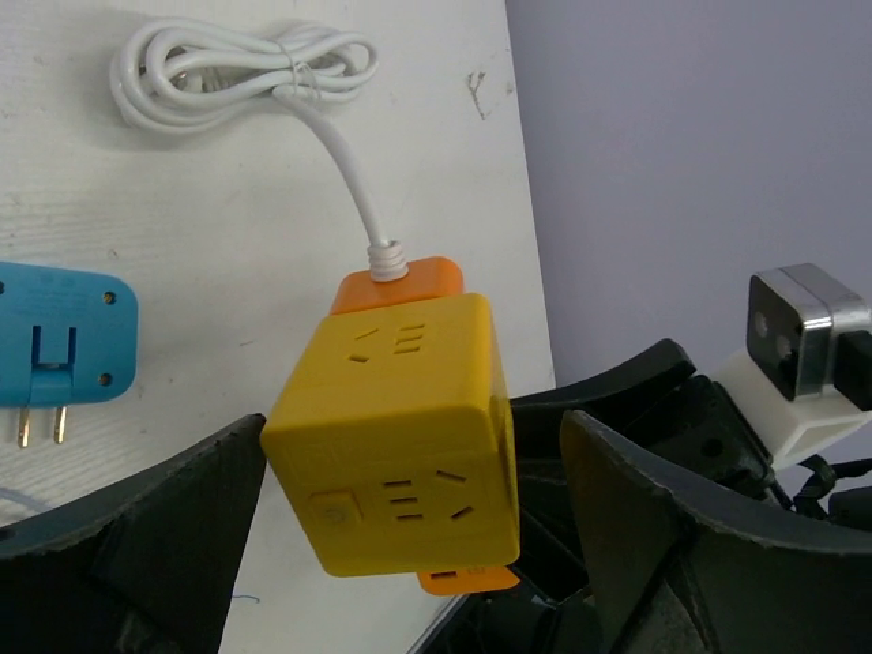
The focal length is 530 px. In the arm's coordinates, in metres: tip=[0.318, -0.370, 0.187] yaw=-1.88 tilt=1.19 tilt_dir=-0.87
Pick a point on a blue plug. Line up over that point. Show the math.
Blue plug: at (68, 320)
Where the gripper would land: (415, 419)
Offset right in the picture ≈ -0.032 m
Offset up in the picture ≈ 0.033 m
Picture right, in the arm's axes = (cos(yaw), sin(yaw)) = (cos(-1.88), sin(-1.88)) = (-0.304, -0.953)
Picture up, in the arm's axes = (-sin(yaw), cos(yaw)) = (0.953, -0.304)
Move = offset right × picture right + offset up × picture up = -0.032 × (-0.304, -0.953) + 0.033 × (0.953, -0.304) = (0.041, 0.020) m
Target = tip + move = (0.318, -0.370) + (0.041, 0.020) = (0.359, -0.350) m
Distance to move = √(0.041² + 0.020²) = 0.046 m
Lined up to begin with (within 0.02 m)? 0.046 ≥ 0.02, so no
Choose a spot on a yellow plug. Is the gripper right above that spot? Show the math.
Yellow plug: at (388, 439)
Where the gripper would land: (415, 419)
Offset right in the picture ≈ -0.021 m
Offset up in the picture ≈ -0.003 m
Picture right, in the arm's axes = (cos(yaw), sin(yaw)) = (cos(-1.88), sin(-1.88)) = (-0.304, -0.953)
Picture up, in the arm's axes = (-sin(yaw), cos(yaw)) = (0.953, -0.304)
Move = offset right × picture right + offset up × picture up = -0.021 × (-0.304, -0.953) + (-0.003) × (0.953, -0.304) = (0.004, 0.021) m
Target = tip + move = (0.318, -0.370) + (0.004, 0.021) = (0.322, -0.349) m
Distance to move = √(0.004² + 0.021²) = 0.021 m
Lined up (within 0.02 m)? 0.021 ≥ 0.02, so no
